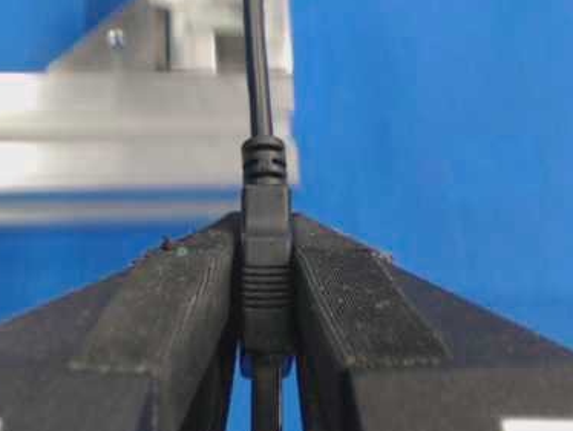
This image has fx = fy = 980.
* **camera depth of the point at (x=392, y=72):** 27cm
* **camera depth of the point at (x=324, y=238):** 14cm
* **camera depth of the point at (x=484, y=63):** 27cm
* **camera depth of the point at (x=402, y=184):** 25cm
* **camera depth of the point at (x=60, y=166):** 22cm
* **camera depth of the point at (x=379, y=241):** 25cm
